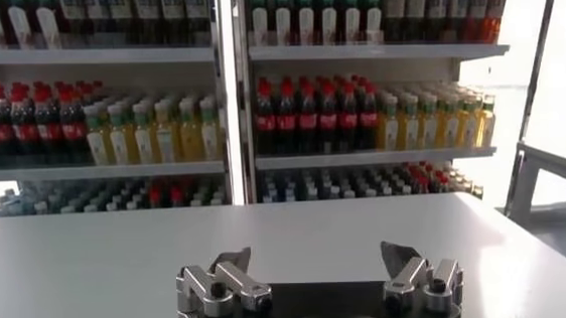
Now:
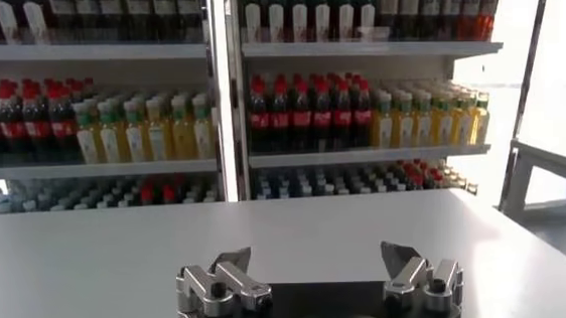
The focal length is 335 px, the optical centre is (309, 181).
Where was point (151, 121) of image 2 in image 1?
[159, 123]
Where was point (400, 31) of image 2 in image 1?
[406, 34]
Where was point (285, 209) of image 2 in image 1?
[290, 212]
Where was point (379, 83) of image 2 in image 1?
[385, 85]
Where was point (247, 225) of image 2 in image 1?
[255, 229]
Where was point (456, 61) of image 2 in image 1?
[462, 64]
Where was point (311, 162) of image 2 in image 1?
[317, 164]
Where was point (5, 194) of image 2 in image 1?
[17, 195]
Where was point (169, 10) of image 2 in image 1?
[178, 14]
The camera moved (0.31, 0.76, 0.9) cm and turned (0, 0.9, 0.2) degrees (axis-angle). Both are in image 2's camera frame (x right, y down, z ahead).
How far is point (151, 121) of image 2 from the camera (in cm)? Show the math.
Match in image 1: (159, 123)
Lens distortion: small
Without the rotation = (159, 123) rotated by (0, -0.9, -0.2) degrees = (152, 123)
Disparity in y = 123 − 121 = 2 px, too small to triangulate
Depth by eye ≈ 108.6 cm
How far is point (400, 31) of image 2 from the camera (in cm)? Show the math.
Match in image 1: (406, 34)
Lens distortion: small
Without the rotation = (406, 34) rotated by (0, -0.9, -0.2) degrees = (400, 34)
Disparity in y = 34 − 31 = 3 px, too small to triangulate
Depth by eye ≈ 112.8 cm
